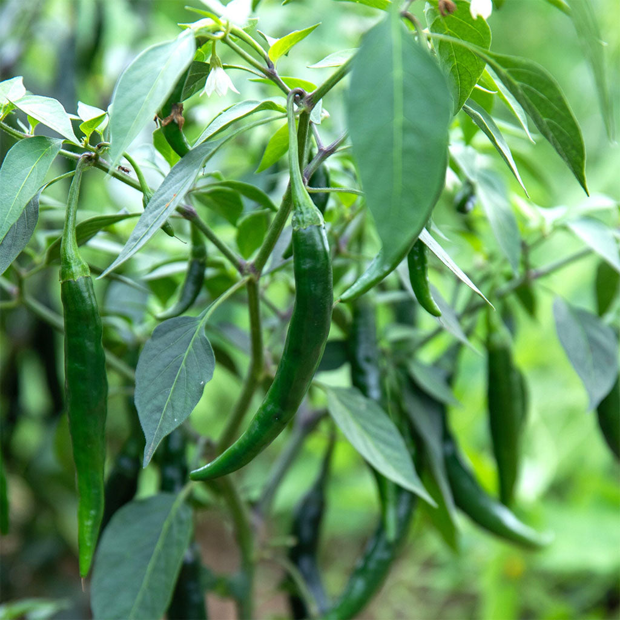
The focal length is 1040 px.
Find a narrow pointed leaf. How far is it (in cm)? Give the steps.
Position in the image: (171, 377)
Opposite edges: (144, 465), (191, 316)
Size in the image = √((191 - 144)² + (465 - 316)²) = 156 px
Actual size ≈ 5.6 cm
Depth = focal length × actual size / size in the image = 1040 × 5.6 / 156 = 37.3 cm
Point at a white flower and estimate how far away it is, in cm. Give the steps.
Position in the image: (218, 82)
Opposite edges: (200, 93), (230, 79)
Size in the image = √((230 - 200)² + (93 - 79)²) = 33 px
Actual size ≈ 1.2 cm
Depth = focal length × actual size / size in the image = 1040 × 1.2 / 33 = 37.8 cm
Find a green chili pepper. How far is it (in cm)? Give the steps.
Position in the image: (85, 379)
Opposite edges: (82, 155), (85, 574)
Size in the image = √((85 - 82)² + (574 - 155)²) = 419 px
Actual size ≈ 15.3 cm
Depth = focal length × actual size / size in the image = 1040 × 15.3 / 419 = 38.0 cm
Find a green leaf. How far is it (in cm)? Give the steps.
Position in the image: (397, 132)
Opposite edges: (388, 272), (392, 11)
Size in the image = √((392 - 388)² + (272 - 11)²) = 261 px
Actual size ≈ 7.3 cm
Depth = focal length × actual size / size in the image = 1040 × 7.3 / 261 = 29.1 cm
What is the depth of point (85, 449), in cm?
39.1
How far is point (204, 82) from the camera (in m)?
0.393
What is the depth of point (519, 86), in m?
0.346
